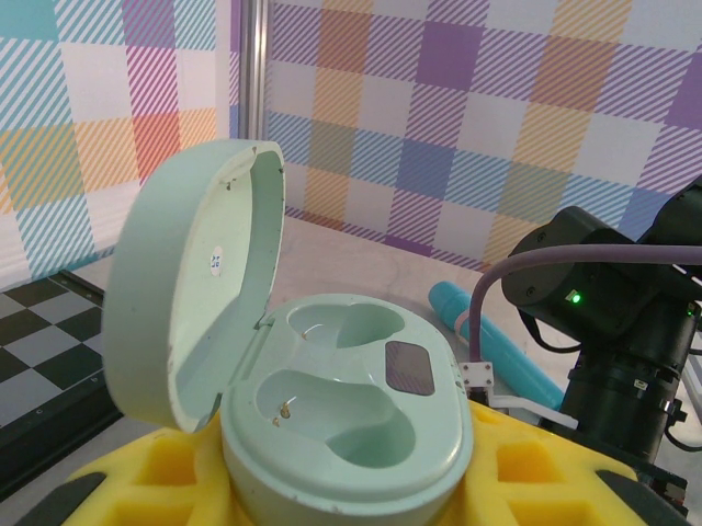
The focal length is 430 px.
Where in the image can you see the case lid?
(197, 296)

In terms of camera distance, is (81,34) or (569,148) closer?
(81,34)

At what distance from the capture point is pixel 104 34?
0.519m

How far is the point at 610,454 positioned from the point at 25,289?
1.621ft

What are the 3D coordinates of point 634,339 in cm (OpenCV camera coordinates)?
(17.8, 4.6, 26.1)

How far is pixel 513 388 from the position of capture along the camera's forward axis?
426 mm

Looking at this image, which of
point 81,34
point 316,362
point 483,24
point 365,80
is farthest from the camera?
point 365,80

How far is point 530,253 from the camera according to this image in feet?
0.801

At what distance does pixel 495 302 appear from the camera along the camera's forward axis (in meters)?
0.591

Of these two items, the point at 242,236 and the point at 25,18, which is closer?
the point at 242,236

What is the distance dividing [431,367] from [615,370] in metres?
0.241

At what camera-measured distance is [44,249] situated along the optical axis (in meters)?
0.523

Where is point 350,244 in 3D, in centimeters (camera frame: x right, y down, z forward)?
(0.9, -3.2, 70.4)

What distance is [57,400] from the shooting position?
0.303 meters

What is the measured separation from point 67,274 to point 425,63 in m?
0.571

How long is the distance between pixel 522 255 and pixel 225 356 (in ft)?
0.683

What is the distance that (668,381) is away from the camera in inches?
10.16

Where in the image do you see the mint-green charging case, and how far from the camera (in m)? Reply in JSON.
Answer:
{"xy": [362, 422], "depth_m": 0.068}

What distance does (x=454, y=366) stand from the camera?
8.2 cm
